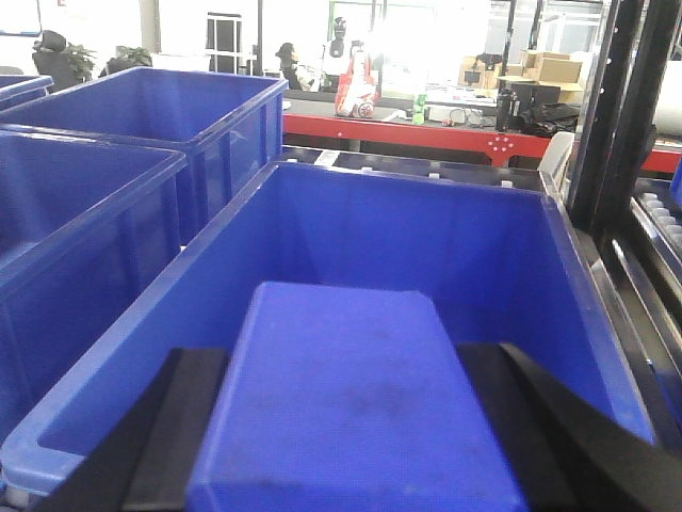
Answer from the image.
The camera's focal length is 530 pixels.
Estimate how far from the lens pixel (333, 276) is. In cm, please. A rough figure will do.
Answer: Relative to the camera, pixel (333, 276) sits at a depth of 72 centimeters.
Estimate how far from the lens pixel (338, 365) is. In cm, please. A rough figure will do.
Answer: Relative to the camera, pixel (338, 365) sits at a depth of 9 centimeters.
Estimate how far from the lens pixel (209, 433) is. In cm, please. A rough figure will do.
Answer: Relative to the camera, pixel (209, 433) sits at a depth of 7 centimeters.
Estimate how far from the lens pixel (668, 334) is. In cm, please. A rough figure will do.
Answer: Relative to the camera, pixel (668, 334) sits at a depth of 66 centimeters.
